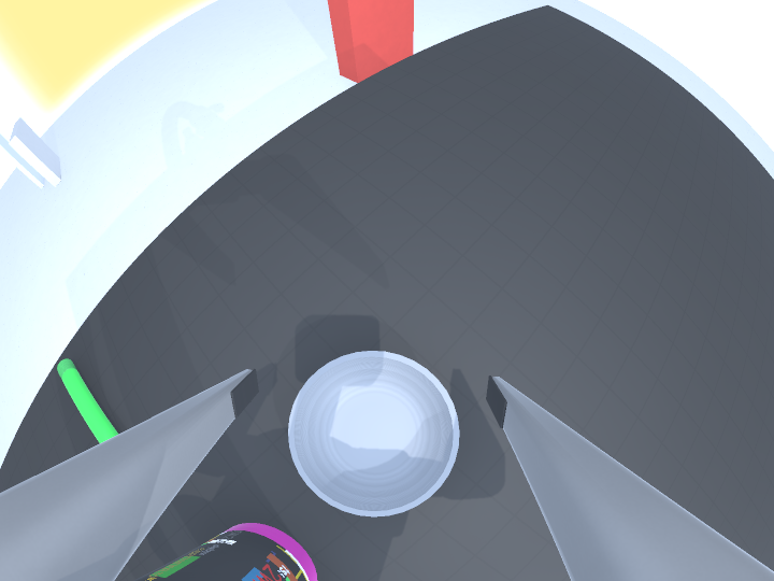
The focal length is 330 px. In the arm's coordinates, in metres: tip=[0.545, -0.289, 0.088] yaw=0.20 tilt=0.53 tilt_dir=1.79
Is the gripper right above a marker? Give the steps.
Marker: pixel (85, 401)
Going straight down, the gripper lands at: (377, 393)
Gap right in the picture ≈ -0.205 m
Gap up in the picture ≈ -0.032 m
Picture right, in the arm's axes = (cos(yaw), sin(yaw)) = (cos(0.20), sin(0.20)) = (0.980, 0.199)
Picture up, in the arm's axes = (-sin(yaw), cos(yaw)) = (-0.199, 0.980)
Move = gap right × picture right + gap up × picture up = -0.205 × (0.980, 0.199) + (-0.032) × (-0.199, 0.980) = (-0.195, -0.072) m
Target = tip + move = (0.545, -0.289) + (-0.195, -0.072) = (0.350, -0.361) m
Distance to move = √((-0.195)² + (-0.072)²) = 0.208 m
Lined up (within 0.02 m)? 0.208 ≥ 0.02, so no
